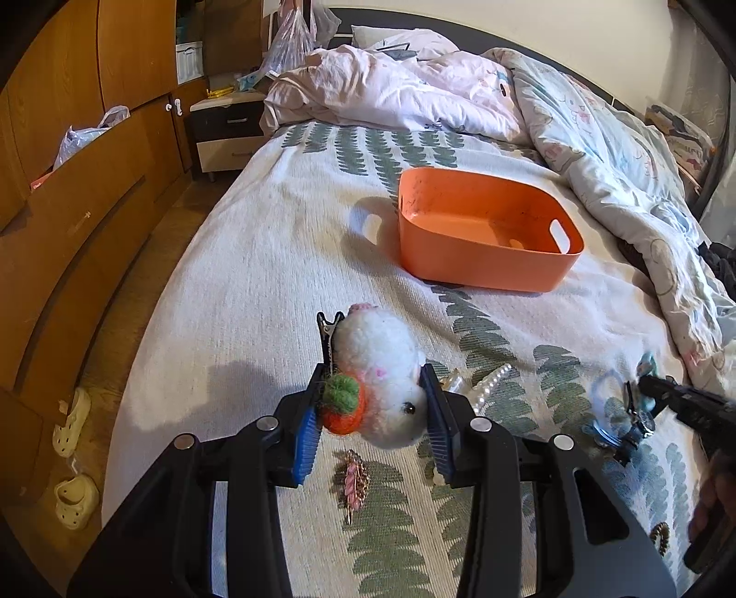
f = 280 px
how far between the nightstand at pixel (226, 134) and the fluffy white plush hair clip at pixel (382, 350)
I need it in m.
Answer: 1.329 metres
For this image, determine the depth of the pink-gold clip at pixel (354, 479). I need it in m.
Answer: 0.150 metres
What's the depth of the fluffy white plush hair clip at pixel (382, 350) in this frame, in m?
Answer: 0.102 metres
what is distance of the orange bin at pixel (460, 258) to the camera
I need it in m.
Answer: 0.240 metres
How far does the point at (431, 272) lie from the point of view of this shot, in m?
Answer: 0.264 metres
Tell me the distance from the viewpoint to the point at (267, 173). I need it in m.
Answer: 0.404 metres
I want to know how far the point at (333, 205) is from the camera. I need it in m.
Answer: 0.328 metres
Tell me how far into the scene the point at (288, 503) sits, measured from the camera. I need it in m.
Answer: 0.137 metres
